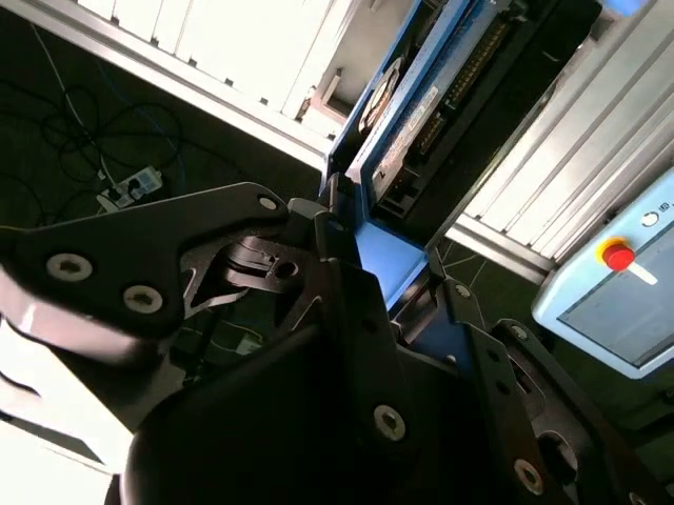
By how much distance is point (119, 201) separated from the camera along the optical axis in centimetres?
138.5

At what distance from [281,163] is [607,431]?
129.7 cm

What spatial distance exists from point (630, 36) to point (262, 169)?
107.9 cm

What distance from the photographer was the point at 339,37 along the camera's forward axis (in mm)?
403

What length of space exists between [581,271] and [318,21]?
406 mm

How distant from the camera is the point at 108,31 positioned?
405mm

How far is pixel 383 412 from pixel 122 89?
1.421 metres

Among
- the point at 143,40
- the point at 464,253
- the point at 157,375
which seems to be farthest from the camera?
the point at 464,253

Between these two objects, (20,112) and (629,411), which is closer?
(20,112)

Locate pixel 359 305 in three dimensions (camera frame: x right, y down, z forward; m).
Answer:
(0.005, 0.012, 0.088)

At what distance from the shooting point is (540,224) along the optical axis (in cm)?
50.0

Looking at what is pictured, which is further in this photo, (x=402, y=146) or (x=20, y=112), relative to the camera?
(x=20, y=112)

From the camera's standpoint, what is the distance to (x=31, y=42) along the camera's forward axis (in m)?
1.174

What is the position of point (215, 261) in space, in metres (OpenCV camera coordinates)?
(-0.031, 0.003, 0.106)

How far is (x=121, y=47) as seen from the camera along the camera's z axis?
41.2cm

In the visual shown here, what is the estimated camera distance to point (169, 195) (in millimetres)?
1392

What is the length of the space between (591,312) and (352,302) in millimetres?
544

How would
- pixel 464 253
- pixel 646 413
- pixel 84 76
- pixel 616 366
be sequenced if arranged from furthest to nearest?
pixel 646 413 → pixel 464 253 → pixel 84 76 → pixel 616 366

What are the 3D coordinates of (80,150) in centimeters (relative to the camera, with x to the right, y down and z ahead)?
(-81.5, -31.9, 131.8)

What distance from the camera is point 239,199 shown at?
106 mm

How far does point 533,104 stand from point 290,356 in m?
0.095

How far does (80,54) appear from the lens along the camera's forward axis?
118.5 centimetres

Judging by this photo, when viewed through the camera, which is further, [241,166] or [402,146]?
[241,166]
